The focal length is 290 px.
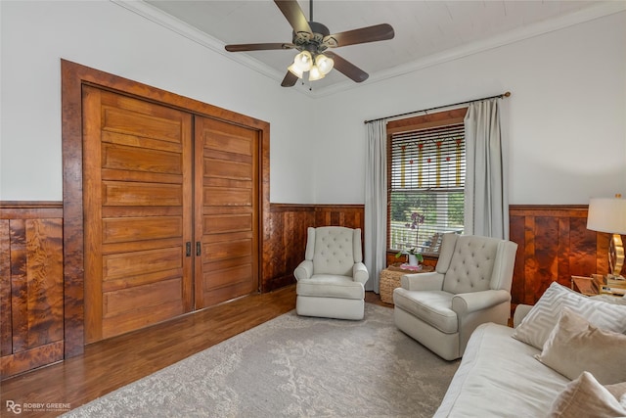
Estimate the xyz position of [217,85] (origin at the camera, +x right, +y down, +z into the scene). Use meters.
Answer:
(-1.16, -1.50, 3.54)

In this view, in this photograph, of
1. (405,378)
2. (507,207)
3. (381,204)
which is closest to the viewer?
(405,378)

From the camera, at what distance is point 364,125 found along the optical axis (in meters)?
4.51

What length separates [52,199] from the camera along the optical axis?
2338 millimetres

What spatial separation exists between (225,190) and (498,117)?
133 inches

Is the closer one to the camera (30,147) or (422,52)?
(30,147)

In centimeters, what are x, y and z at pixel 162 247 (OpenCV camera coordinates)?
(-162, 41, 315)

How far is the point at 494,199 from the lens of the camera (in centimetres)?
333

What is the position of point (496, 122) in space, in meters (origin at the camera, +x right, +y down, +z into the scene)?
(2.11, -0.99, 3.35)

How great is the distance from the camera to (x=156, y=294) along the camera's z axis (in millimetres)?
3096

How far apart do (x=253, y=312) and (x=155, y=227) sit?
4.81 feet

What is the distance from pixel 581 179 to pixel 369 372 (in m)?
2.88

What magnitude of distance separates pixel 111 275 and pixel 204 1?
8.98 feet

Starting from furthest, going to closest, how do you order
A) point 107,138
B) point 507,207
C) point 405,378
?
1. point 507,207
2. point 107,138
3. point 405,378

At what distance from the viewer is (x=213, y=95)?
350 centimetres

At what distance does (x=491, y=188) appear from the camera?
3.37 meters

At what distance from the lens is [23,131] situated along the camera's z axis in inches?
86.8

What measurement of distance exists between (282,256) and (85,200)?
8.49ft

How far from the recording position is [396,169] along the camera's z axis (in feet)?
14.1

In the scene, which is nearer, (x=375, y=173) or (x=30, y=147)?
(x=30, y=147)

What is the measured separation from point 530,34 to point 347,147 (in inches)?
99.9

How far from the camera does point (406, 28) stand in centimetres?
322

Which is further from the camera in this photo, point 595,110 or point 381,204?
point 381,204
